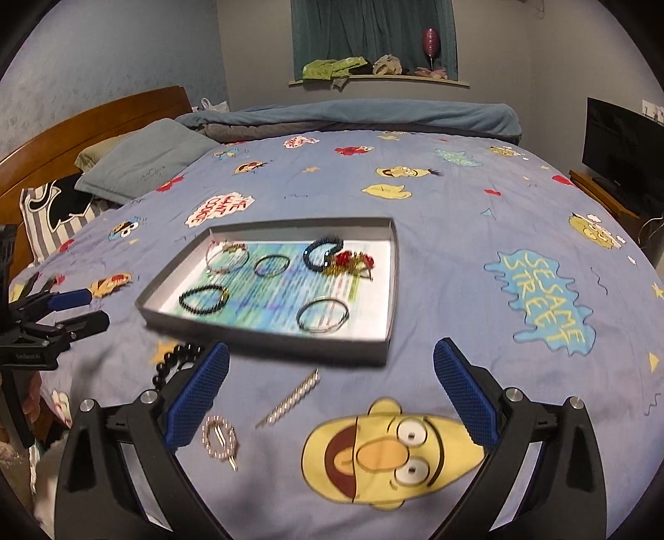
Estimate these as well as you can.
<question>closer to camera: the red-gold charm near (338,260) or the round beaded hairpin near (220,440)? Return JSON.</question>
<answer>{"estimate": "round beaded hairpin"}</answer>
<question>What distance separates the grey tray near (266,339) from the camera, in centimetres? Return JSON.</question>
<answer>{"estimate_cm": 20.0}</answer>
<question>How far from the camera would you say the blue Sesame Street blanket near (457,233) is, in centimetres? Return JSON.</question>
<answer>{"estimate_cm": 33.2}</answer>
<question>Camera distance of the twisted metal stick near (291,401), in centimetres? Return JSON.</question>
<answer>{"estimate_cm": 18.2}</answer>
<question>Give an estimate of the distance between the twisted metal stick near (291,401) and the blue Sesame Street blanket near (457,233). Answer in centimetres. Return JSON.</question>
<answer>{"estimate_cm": 30.5}</answer>
